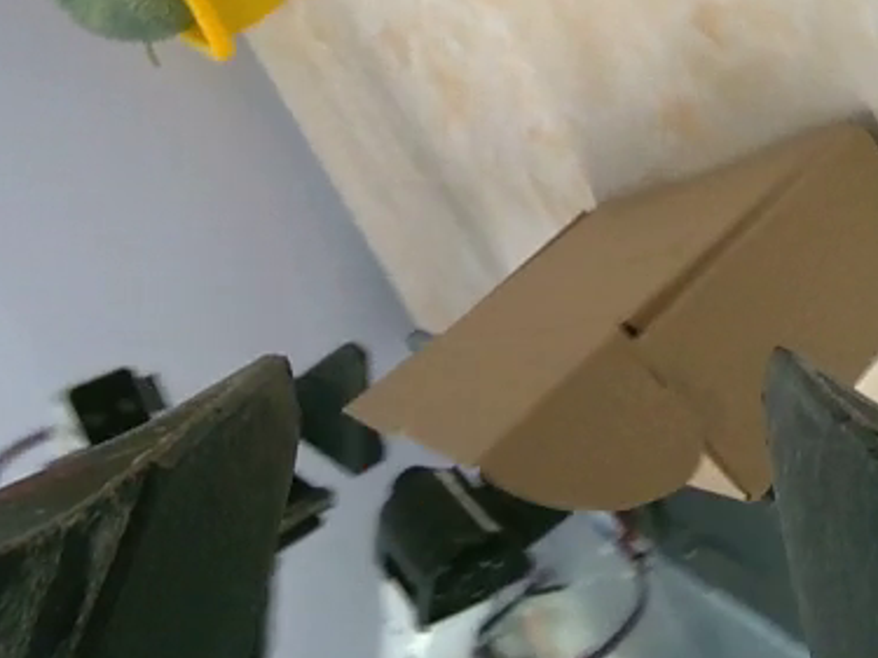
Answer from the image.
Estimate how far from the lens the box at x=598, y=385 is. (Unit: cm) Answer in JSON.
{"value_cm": 21.4}
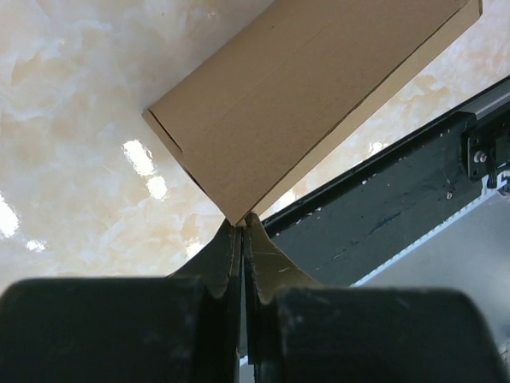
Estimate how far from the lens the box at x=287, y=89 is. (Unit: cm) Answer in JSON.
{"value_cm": 14.5}
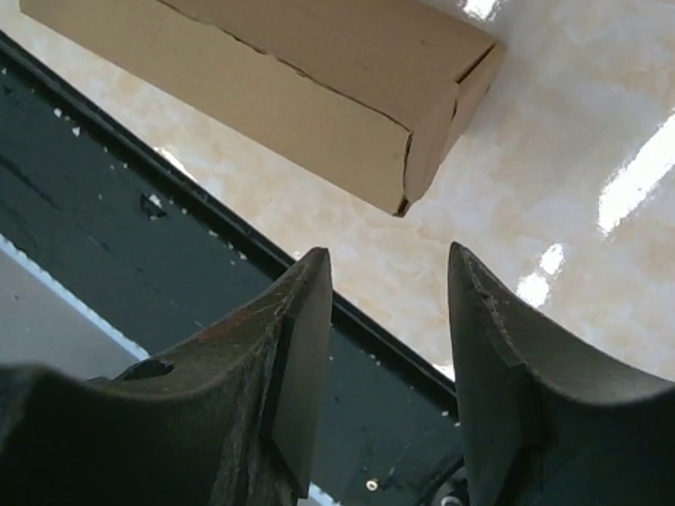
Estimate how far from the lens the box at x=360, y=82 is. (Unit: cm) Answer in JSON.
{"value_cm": 16.3}
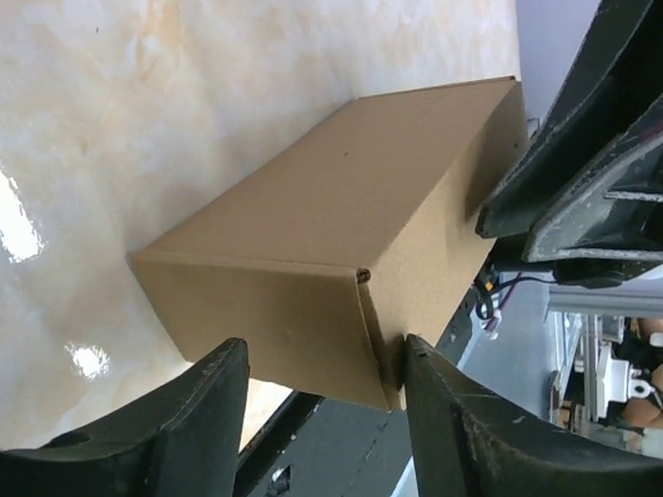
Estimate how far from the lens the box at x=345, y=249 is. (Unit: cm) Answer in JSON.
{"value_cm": 13.5}
